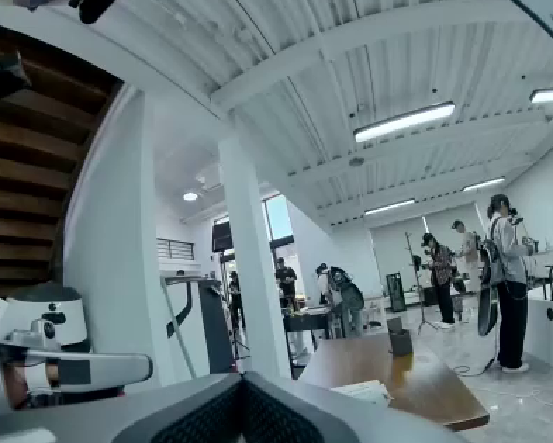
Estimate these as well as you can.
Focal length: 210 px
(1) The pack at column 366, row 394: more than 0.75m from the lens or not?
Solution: No.
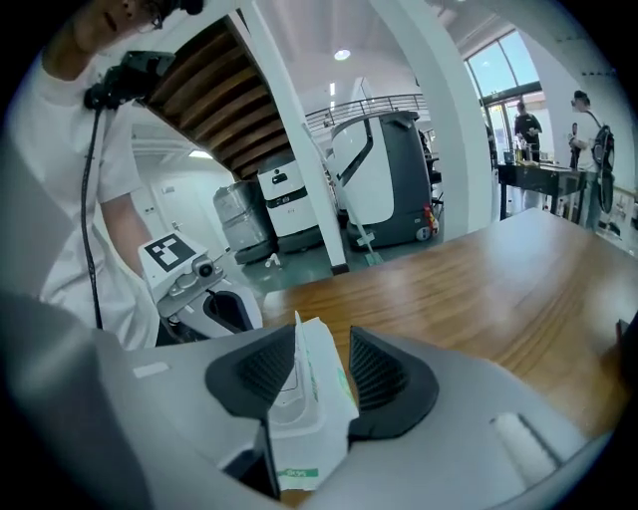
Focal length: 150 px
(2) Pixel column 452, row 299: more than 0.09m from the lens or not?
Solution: Yes.
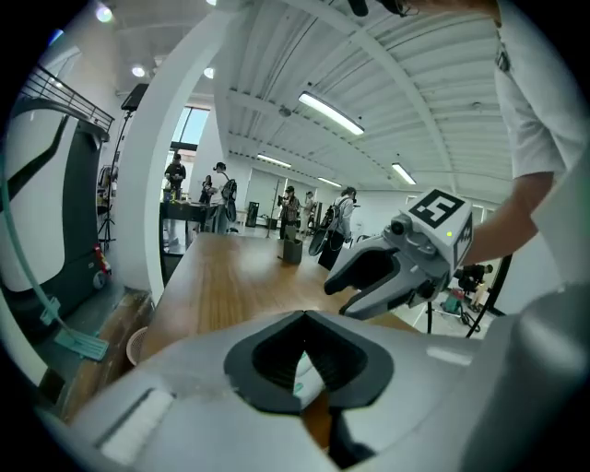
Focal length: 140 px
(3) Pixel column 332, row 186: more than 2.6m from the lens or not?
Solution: Yes.
